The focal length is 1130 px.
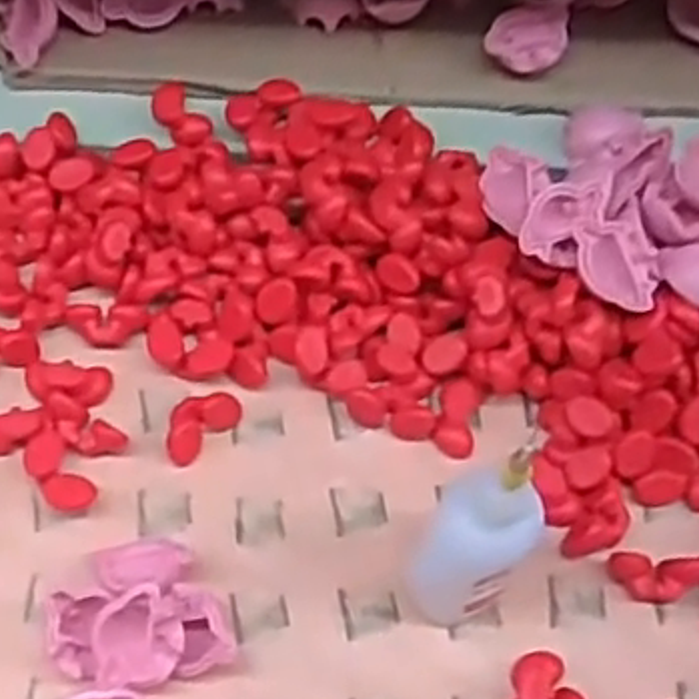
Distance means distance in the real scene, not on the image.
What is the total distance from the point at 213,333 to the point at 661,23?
238mm

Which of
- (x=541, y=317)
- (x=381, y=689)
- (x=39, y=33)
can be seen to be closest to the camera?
(x=381, y=689)

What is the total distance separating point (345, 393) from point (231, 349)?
0.045m

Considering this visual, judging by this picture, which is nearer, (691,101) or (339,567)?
(339,567)

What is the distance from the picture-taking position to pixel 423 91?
0.484m

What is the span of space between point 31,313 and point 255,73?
14.8 centimetres

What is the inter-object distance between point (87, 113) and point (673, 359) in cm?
24.7

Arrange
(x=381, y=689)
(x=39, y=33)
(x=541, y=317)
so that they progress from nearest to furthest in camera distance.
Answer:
(x=381, y=689) → (x=541, y=317) → (x=39, y=33)

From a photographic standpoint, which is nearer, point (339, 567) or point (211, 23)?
point (339, 567)

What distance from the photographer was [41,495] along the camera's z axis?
15.27 inches

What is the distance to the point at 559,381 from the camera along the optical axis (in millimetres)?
412

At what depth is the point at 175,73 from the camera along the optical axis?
48.2 cm

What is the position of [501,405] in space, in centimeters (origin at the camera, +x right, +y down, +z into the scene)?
(5.6, 2.1, 42.7)

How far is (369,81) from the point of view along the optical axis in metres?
0.486

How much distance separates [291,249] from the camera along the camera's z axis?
428mm

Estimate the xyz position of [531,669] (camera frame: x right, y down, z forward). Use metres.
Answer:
(0.059, 0.104, 0.366)

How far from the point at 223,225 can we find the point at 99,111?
0.259ft

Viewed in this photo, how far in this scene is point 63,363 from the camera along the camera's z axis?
40.6 cm

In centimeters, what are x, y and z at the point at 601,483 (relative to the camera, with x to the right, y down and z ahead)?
(8.7, 4.7, 39.6)

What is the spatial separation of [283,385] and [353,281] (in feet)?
0.151

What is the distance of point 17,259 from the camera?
1.409 feet

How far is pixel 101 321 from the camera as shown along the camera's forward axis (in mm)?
419

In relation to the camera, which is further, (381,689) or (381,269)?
(381,269)
